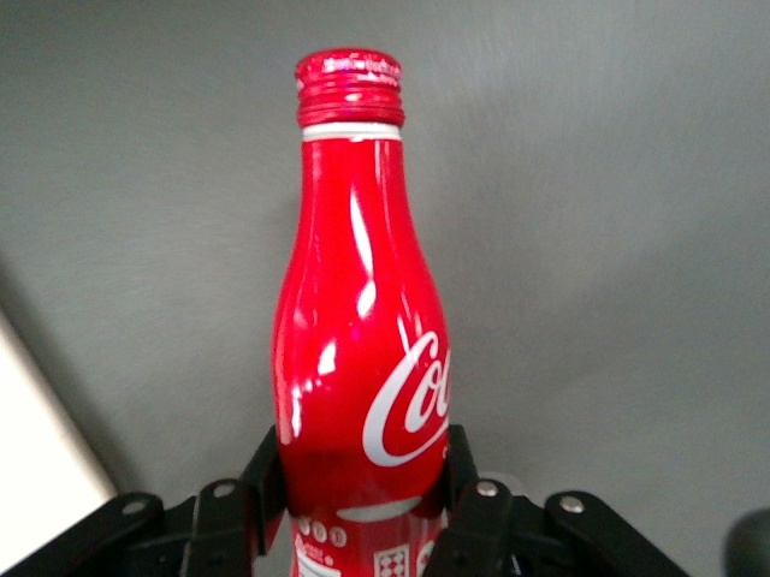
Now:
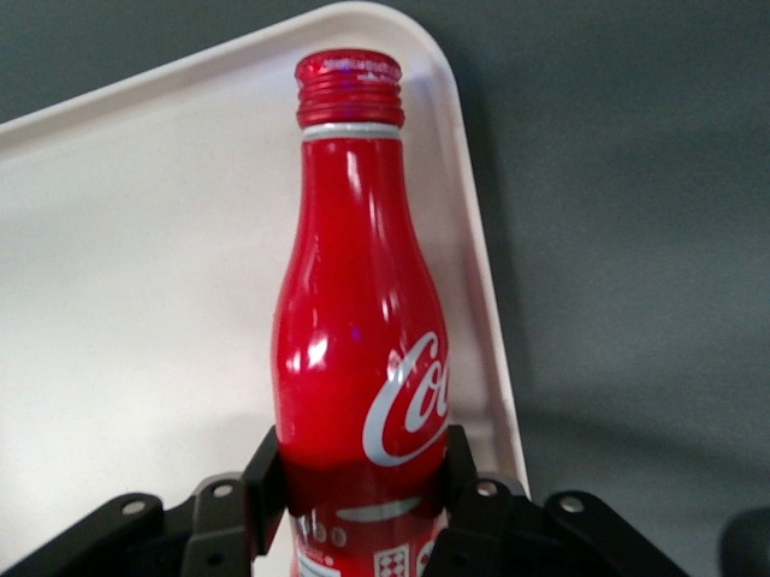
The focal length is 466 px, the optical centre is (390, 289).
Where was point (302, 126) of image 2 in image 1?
moved
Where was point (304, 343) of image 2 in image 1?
moved
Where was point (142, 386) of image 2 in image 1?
out of view
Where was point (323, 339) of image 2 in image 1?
moved
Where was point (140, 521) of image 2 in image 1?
on the gripper
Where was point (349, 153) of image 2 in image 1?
moved
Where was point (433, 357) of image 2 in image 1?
moved
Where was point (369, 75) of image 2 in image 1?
moved
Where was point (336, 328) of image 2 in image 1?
moved
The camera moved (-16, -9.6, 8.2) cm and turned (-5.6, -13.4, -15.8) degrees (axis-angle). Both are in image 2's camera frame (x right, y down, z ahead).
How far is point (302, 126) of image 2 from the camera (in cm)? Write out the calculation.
Same point in image 1: it moved, so can't triangulate
Depth by eye: about 11.2 cm
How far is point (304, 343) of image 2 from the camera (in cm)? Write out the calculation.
Same point in image 1: it moved, so can't triangulate
Depth by eye: about 11.0 cm
